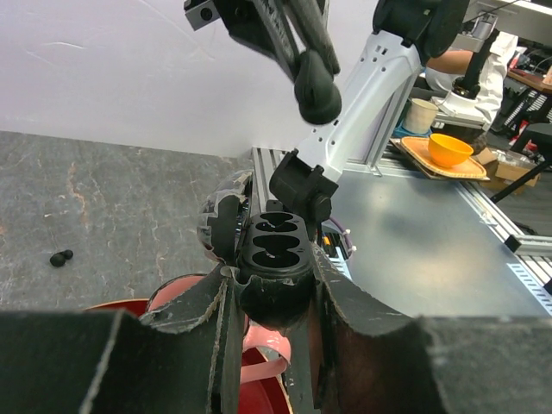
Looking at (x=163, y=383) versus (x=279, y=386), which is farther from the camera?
(x=279, y=386)

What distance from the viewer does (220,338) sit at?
0.07 m

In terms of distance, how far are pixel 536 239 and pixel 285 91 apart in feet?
1.97

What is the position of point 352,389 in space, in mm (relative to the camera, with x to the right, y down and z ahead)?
(13, 33, 60)

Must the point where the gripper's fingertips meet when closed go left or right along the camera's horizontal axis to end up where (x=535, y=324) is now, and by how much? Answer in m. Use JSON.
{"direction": "right", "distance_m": 0.027}

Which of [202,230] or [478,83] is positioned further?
[478,83]

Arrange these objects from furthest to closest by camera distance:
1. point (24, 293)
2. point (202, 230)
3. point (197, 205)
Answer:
point (197, 205), point (24, 293), point (202, 230)

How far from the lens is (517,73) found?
294.5 cm

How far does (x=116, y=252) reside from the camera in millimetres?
467

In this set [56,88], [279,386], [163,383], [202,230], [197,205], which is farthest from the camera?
[56,88]

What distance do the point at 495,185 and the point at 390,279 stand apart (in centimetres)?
250.1

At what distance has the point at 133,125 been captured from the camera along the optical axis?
2.301ft

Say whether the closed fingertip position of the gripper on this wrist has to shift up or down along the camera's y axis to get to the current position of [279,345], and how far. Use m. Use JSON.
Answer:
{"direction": "down", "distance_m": 0.098}

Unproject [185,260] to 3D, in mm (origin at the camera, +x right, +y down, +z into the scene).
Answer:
(-136, 75, 481)

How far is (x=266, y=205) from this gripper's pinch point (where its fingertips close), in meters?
0.47

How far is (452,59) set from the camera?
1237 mm

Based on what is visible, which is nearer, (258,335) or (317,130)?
(258,335)

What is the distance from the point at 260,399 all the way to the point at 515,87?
3889 mm

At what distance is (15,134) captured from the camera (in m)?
0.63

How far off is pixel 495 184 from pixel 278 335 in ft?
9.20

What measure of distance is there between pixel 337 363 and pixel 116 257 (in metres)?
0.46

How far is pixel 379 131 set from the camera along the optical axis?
31.33 inches

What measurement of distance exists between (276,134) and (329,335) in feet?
2.38

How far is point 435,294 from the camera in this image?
533 millimetres

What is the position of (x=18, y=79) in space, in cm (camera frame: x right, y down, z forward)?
(-48.8, -23.8, 62.1)

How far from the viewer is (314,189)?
0.45 metres

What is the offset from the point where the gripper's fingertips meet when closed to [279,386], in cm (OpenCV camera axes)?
(0.0, 16.4, 19.3)
